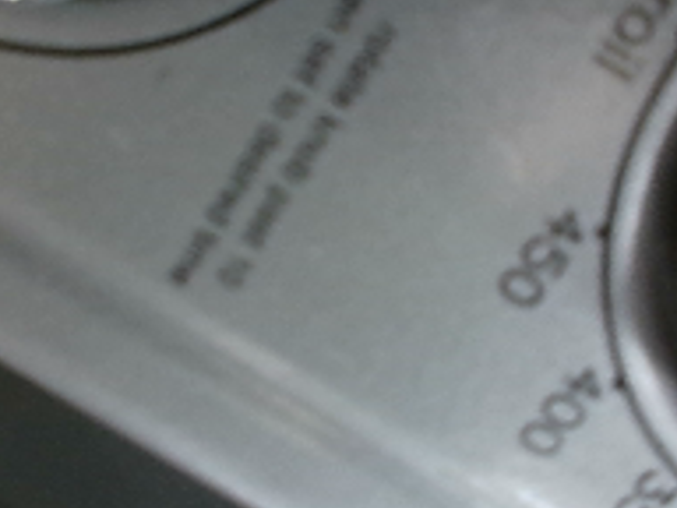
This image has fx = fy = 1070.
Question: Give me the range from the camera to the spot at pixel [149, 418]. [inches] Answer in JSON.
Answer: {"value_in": 3}

